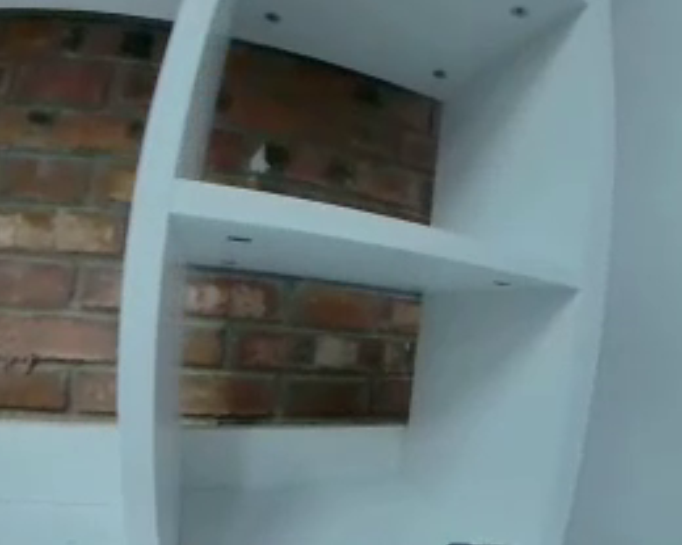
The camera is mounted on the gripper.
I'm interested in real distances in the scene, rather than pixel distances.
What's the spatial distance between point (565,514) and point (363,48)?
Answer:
18.8 in
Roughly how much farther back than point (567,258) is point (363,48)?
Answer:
5.5 in
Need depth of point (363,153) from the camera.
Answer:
21.1 in
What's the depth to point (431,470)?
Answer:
14.8 in
